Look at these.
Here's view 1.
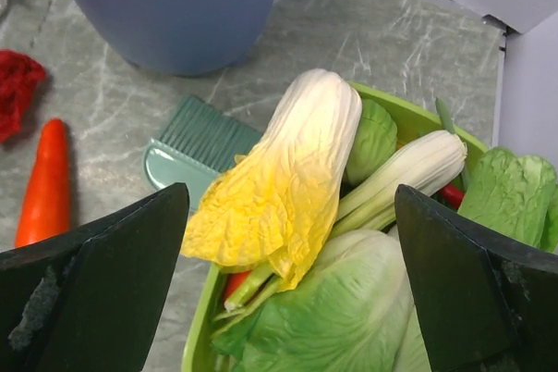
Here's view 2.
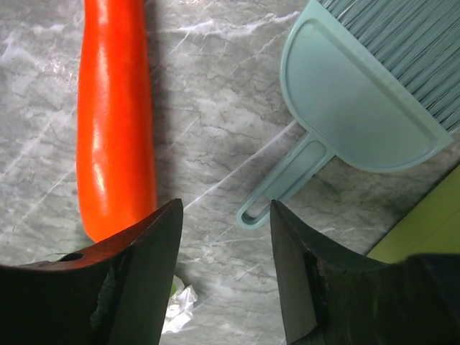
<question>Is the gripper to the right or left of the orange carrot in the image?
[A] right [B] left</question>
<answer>A</answer>
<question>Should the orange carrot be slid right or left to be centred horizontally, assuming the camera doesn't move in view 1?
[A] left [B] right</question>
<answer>B</answer>
